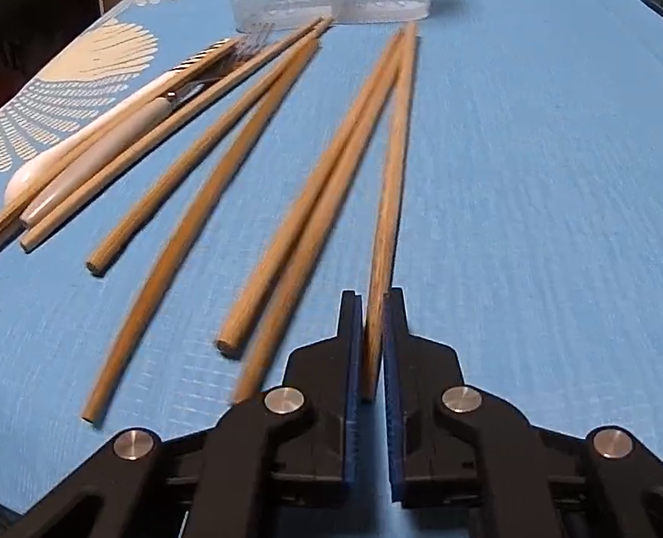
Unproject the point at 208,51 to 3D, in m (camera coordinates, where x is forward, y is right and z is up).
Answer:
(0.290, -0.083, 0.140)

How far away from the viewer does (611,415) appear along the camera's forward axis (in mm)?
103

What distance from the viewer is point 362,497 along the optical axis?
103mm

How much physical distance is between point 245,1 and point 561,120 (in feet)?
0.781

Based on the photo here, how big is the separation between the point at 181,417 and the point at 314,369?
0.155 ft

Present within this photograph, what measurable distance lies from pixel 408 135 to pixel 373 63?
77 mm

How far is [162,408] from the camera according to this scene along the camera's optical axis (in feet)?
0.402

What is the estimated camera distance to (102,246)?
0.529 feet

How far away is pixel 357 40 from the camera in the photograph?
0.279m

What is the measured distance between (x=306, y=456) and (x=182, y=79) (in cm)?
24.0

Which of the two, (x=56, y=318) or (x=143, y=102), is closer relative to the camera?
(x=56, y=318)

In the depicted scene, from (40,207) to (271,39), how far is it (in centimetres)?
19.4

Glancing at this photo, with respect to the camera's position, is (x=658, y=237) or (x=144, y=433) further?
(x=658, y=237)

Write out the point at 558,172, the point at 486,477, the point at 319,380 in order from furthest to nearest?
the point at 558,172 → the point at 319,380 → the point at 486,477

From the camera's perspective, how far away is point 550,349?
12.1 centimetres

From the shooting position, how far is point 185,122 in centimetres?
23.2

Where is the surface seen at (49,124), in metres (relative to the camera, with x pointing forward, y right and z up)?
(0.260, -0.180, 0.082)

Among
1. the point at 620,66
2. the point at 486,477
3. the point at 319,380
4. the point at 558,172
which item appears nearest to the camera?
the point at 486,477

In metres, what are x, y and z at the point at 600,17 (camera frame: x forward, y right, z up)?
(0.280, 0.196, 0.178)

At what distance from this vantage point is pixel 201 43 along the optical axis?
1.036 ft

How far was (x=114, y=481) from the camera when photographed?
0.065 m

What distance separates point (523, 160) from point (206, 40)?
25.5 cm

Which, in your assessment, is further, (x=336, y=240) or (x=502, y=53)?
(x=502, y=53)
